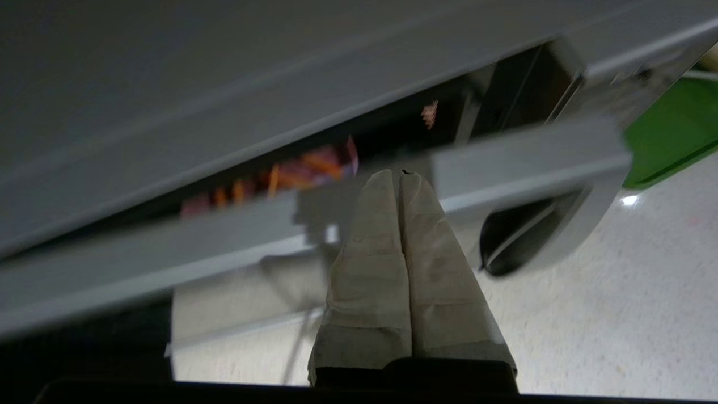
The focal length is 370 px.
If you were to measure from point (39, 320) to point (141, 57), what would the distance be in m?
0.16

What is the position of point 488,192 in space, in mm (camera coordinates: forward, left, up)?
(166, -59, 4)

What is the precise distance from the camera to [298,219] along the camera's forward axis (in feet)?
0.57

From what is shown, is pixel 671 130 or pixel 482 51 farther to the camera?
pixel 671 130

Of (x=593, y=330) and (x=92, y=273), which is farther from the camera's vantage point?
(x=593, y=330)

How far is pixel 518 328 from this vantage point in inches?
16.24

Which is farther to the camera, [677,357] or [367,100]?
[677,357]

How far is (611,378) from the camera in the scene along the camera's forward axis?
1.274ft

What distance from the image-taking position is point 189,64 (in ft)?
0.72

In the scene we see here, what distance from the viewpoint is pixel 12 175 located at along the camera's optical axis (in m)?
0.21

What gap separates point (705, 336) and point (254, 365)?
503 mm

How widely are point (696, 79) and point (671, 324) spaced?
32.9cm

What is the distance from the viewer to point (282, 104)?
20.0cm

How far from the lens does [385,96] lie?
0.634 feet

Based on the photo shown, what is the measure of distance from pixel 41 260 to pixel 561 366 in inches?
18.31

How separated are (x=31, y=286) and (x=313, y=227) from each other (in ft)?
0.49

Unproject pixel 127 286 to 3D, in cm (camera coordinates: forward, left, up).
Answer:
(18.0, 11.5, -4.2)

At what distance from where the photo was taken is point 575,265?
0.43 metres

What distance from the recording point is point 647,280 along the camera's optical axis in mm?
417

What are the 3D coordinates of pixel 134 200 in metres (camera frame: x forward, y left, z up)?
(0.191, 0.119, 0.001)
